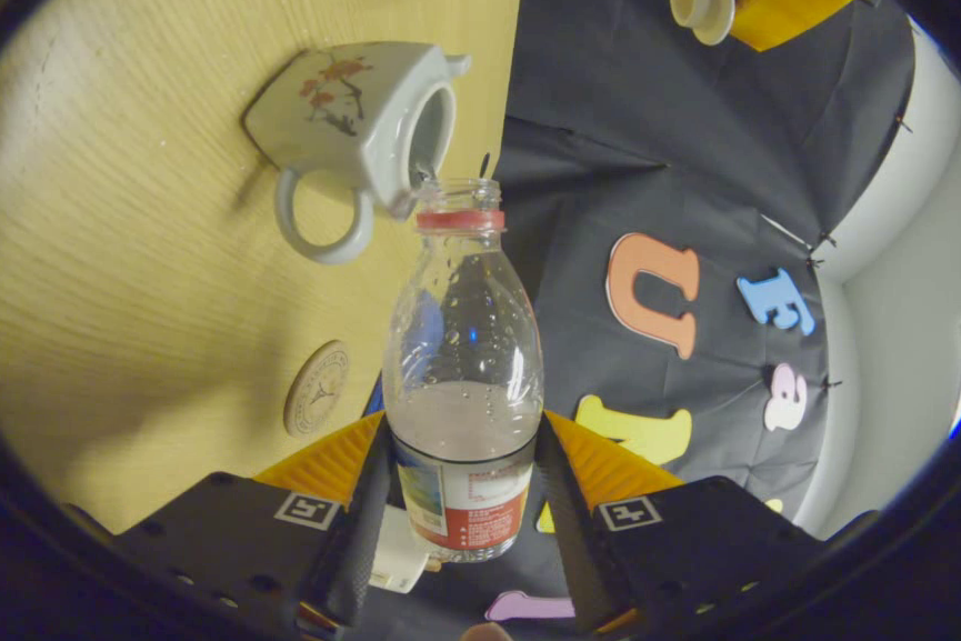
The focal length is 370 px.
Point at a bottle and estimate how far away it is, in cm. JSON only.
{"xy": [461, 350], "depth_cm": 11.1}
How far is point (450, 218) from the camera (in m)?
0.11
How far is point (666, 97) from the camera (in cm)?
71.8
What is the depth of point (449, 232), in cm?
11.3
